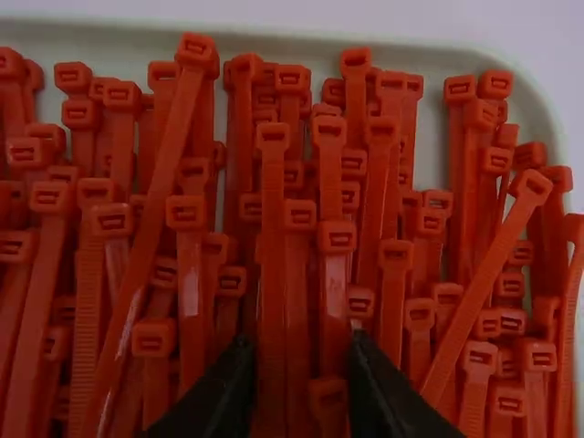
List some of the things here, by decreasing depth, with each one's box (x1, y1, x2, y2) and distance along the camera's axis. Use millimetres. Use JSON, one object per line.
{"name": "red zip tie", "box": [340, 47, 371, 149], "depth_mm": 111}
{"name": "white plastic tray", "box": [0, 17, 566, 189], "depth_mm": 110}
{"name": "red zip tie", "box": [23, 59, 45, 123], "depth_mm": 107}
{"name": "red zip tie", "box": [275, 65, 310, 160], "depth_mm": 107}
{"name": "red zip tie", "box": [421, 170, 551, 406], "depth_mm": 103}
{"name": "red zip tie", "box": [356, 117, 398, 290], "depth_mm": 102}
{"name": "red zip tie", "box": [553, 214, 584, 438], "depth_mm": 100}
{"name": "red zip tie", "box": [252, 123, 289, 438], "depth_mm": 99}
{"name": "red zip tie", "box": [377, 239, 414, 368], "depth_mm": 97}
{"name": "red zip tie", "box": [458, 340, 497, 438], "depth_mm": 97}
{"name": "red zip tie", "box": [81, 34, 214, 436], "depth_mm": 97}
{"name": "red zip tie", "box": [403, 297, 435, 388], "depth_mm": 97}
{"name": "red zip tie", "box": [518, 338, 558, 438], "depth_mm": 97}
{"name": "red zip tie", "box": [485, 381, 528, 438], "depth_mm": 96}
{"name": "red zip tie", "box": [214, 266, 247, 353], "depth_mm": 92}
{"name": "red zip tie", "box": [284, 199, 317, 437], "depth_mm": 92}
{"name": "red zip tie", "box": [68, 178, 116, 437], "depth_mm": 87}
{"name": "red zip tie", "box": [3, 166, 77, 437], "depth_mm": 87}
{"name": "red zip tie", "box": [0, 230, 37, 423], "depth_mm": 87}
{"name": "red zip tie", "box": [131, 318, 176, 430], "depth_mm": 83}

